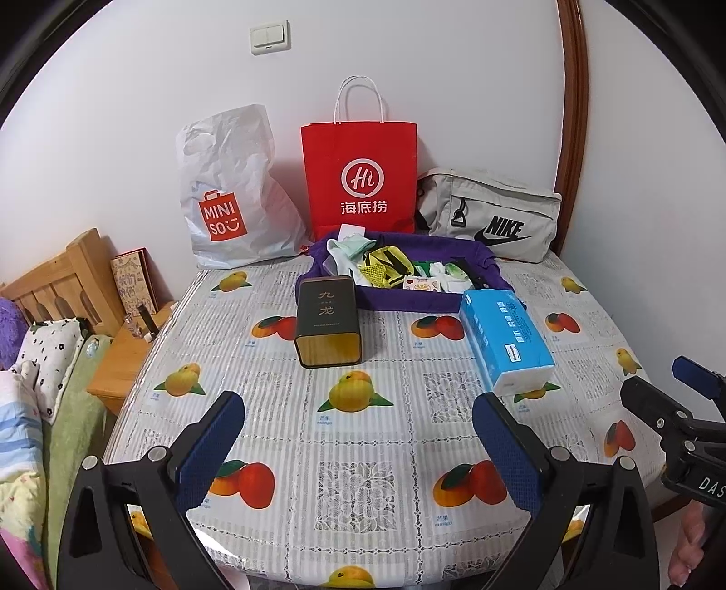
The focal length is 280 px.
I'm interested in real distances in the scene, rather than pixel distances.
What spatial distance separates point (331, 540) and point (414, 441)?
14.0cm

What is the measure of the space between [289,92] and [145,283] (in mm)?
683

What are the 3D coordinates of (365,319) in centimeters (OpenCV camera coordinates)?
(1.1, 0.6, 43.3)

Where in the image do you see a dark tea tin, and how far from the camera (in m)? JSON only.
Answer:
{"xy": [327, 320], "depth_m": 0.340}

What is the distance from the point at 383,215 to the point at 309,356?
36.7 cm

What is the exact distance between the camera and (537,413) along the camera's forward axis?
288 millimetres

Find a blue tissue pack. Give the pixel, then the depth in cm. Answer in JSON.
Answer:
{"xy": [506, 343], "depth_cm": 30.8}

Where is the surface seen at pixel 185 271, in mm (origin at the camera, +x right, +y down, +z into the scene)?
(-536, -135, 737)

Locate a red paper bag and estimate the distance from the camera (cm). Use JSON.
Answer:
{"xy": [361, 177], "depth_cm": 51.4}

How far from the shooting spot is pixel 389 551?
189 mm

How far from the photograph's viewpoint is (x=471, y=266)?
0.539 meters

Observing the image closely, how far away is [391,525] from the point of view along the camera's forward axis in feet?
0.689

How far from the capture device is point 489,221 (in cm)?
52.5

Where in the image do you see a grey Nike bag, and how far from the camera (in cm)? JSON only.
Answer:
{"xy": [495, 216], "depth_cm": 52.0}

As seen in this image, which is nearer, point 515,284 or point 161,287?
point 515,284

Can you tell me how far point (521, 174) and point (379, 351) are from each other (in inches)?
26.20

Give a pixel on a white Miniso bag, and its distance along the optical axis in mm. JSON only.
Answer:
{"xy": [232, 195], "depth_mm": 430}

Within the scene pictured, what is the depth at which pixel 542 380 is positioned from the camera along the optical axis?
0.989 feet

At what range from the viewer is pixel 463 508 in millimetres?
217

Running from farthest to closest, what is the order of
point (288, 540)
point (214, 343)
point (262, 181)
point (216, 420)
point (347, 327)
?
1. point (262, 181)
2. point (214, 343)
3. point (347, 327)
4. point (288, 540)
5. point (216, 420)

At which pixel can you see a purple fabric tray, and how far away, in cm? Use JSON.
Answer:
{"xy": [409, 304], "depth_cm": 43.7}

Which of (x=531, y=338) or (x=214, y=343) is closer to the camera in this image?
(x=531, y=338)

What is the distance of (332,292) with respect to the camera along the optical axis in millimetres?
382
